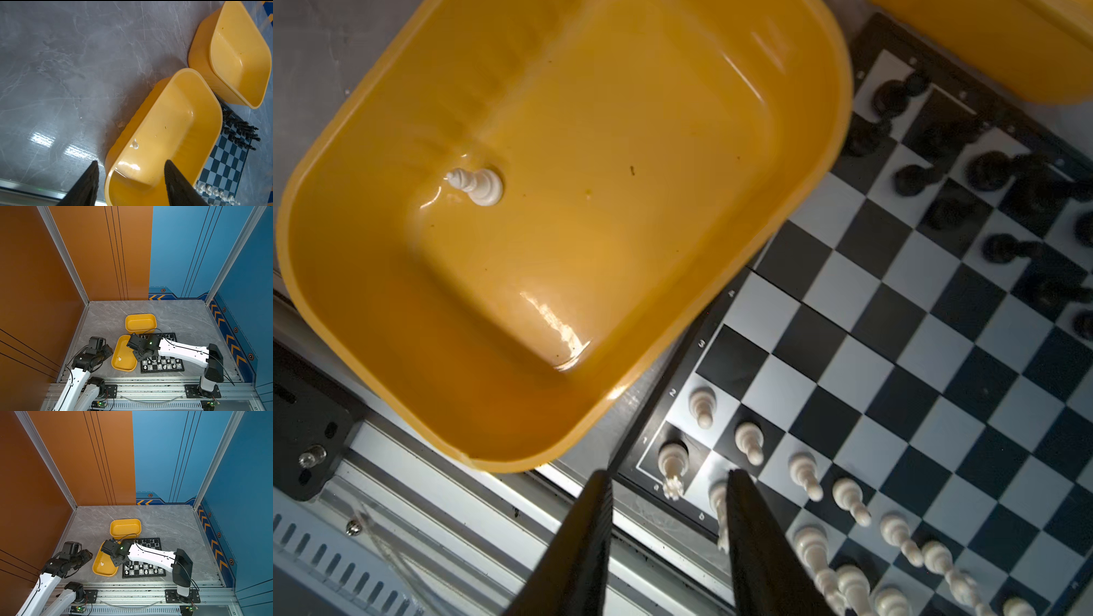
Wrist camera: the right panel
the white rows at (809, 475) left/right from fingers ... 8.0 centimeters right
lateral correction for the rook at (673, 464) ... 0.4 centimeters right
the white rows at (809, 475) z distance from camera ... 20.3 centimeters
